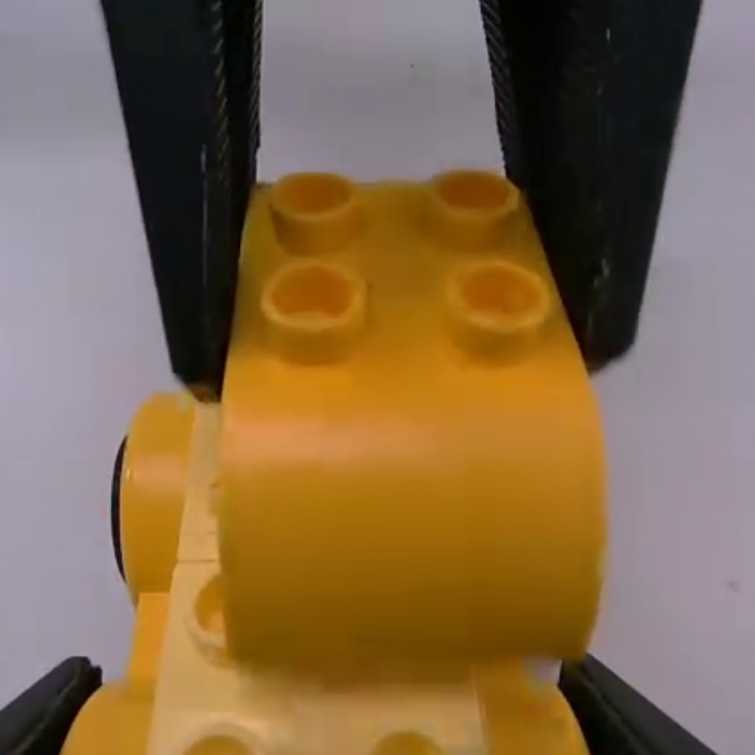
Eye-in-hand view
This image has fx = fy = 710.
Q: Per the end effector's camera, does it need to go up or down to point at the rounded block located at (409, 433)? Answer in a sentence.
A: In the gripper's camera frame, the direction toward the rounded block located at (409, 433) is up.
